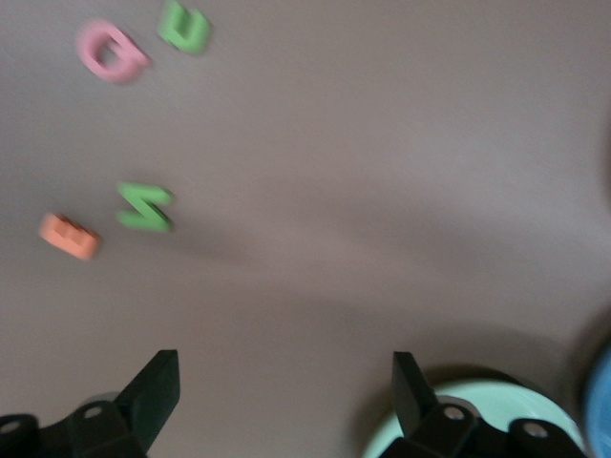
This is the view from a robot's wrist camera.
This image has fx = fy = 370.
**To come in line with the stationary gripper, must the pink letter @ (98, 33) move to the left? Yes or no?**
no

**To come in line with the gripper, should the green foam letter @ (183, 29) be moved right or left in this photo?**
right

